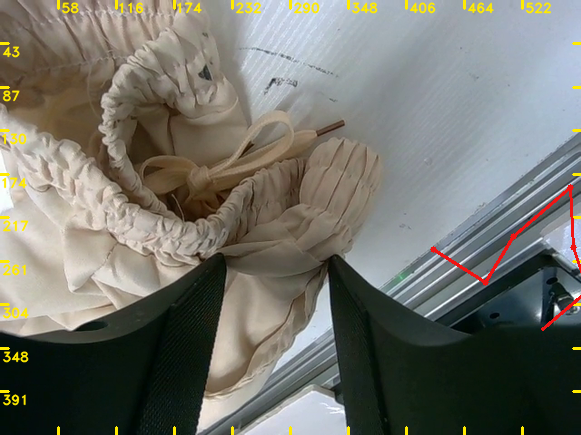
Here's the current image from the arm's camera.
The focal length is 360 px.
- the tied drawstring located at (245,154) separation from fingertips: 51 mm
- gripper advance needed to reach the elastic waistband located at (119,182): 13 mm
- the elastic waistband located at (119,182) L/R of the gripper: left
